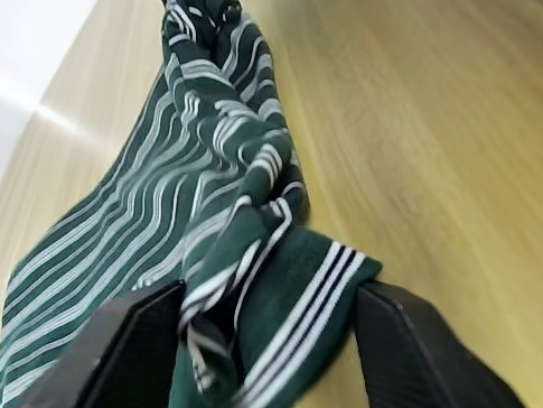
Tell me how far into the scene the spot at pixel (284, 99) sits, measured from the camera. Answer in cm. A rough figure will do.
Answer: ~18 cm
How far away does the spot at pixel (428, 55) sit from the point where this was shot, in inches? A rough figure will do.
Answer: ~5 in
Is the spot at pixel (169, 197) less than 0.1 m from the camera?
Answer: No
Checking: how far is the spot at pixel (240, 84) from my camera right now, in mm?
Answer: ~195 mm
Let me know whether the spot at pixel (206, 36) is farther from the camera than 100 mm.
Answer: Yes
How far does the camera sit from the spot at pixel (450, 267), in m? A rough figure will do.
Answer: ~0.10 m
